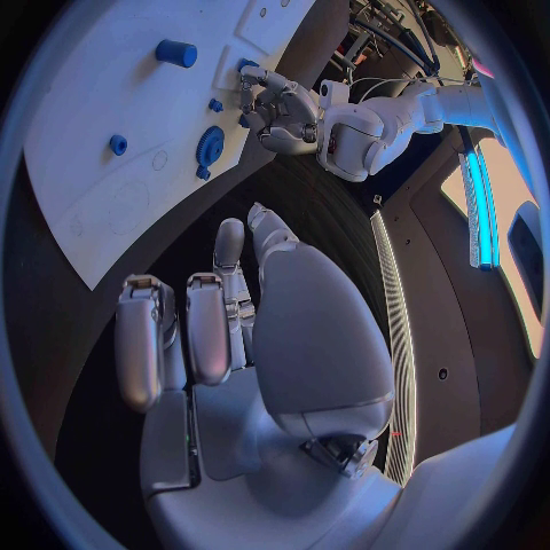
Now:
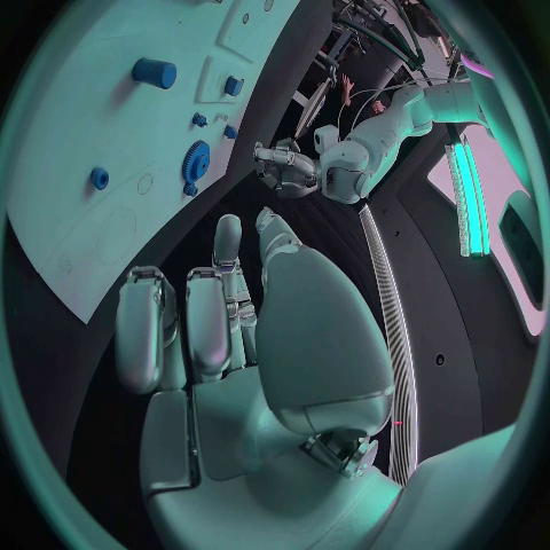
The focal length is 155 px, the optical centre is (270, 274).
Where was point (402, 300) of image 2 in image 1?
[409, 310]
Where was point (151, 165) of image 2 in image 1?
[167, 143]
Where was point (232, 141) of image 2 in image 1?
[246, 131]
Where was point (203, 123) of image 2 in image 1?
[219, 108]
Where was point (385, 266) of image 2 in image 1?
[393, 273]
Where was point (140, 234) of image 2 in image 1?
[152, 209]
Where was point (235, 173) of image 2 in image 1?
[248, 165]
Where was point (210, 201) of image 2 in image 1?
[222, 188]
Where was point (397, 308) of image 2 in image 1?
[402, 317]
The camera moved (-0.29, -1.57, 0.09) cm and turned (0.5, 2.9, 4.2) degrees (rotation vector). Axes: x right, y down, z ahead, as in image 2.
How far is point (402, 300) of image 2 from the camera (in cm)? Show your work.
Same point in image 1: (409, 310)
Lens distortion: too large to triangulate
Depth by eye ≈ 114.0 cm
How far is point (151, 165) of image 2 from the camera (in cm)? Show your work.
Same point in image 1: (167, 143)
Lens distortion: too large to triangulate
Depth by eye ≈ 13.0 cm
